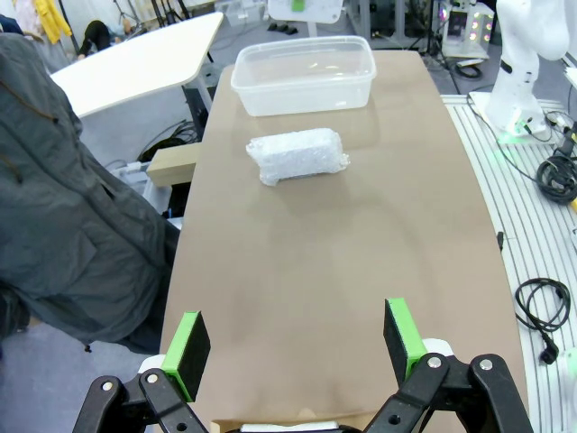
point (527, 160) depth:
75.6 centimeters
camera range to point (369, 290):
50.7 centimeters
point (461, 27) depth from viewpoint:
212.0 centimeters
